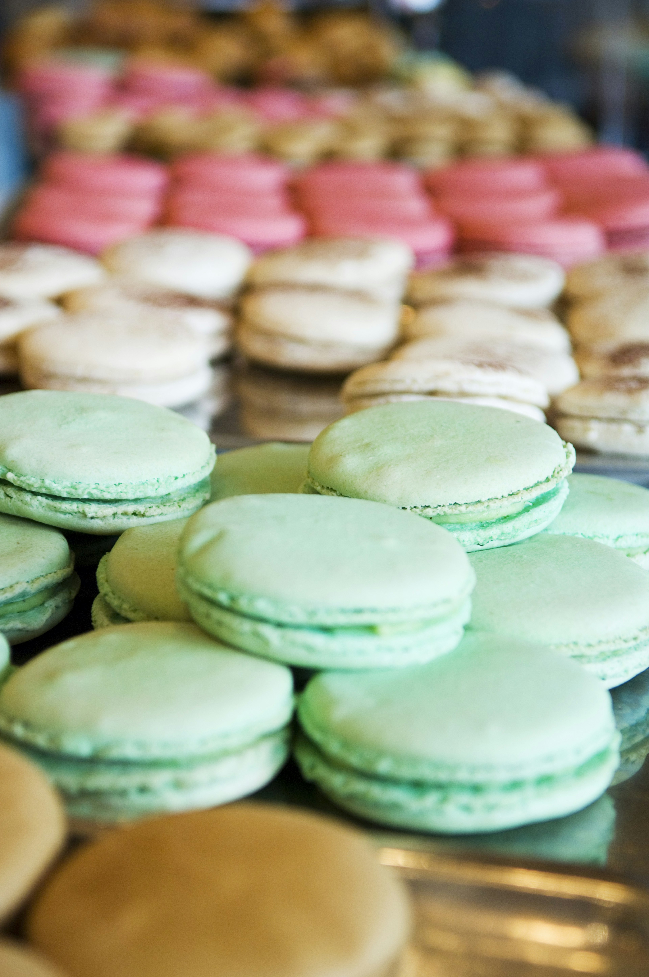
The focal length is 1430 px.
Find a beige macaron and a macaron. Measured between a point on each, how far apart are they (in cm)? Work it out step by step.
Beige macaron: pixel (446, 385), depth ≈ 32.1 cm
Macaron: pixel (461, 739), depth ≈ 23.2 cm
Difference across the image ≈ 6.4 cm
Depth difference = 32.1 - 23.2 = 8.9 cm
Straight-line distance = √(difference across the image² + depth difference²) = √(6.4² + 8.9²) = 11.0 cm
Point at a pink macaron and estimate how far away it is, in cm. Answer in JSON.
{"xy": [106, 173], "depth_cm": 50.1}
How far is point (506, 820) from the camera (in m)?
0.233
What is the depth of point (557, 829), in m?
0.238
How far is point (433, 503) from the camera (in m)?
0.263
